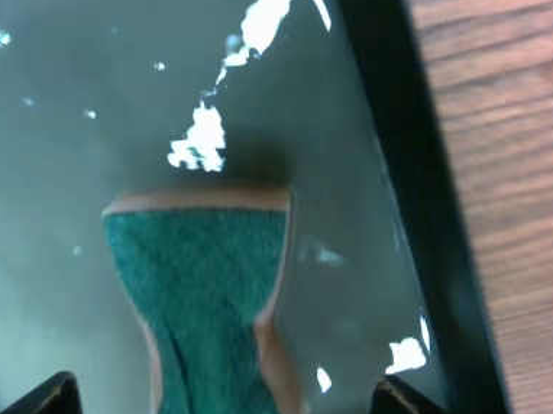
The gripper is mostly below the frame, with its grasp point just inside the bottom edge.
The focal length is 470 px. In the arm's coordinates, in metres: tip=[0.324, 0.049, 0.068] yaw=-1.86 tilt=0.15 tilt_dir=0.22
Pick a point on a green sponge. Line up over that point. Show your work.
Green sponge: at (196, 242)
Spot straight below the gripper: (234, 305)
Error right in the image ≈ -0.011 m
Error up in the image ≈ 0.019 m
Image right, in the arm's axes = (cos(yaw), sin(yaw)) = (cos(-1.86), sin(-1.86)) = (-0.285, -0.958)
Image up, in the arm's axes = (-sin(yaw), cos(yaw)) = (0.958, -0.285)
Move = error right · image right + error up · image up = -0.011 · (-0.285, -0.958) + 0.019 · (0.958, -0.285) = (0.021, 0.005) m
New position = tip + move = (0.324, 0.049) + (0.021, 0.005) = (0.345, 0.054) m
Distance to move = √(0.021² + 0.005²) = 0.022 m
Lined up before the move (within 0.02 m)? 0.022 ≥ 0.02, so no
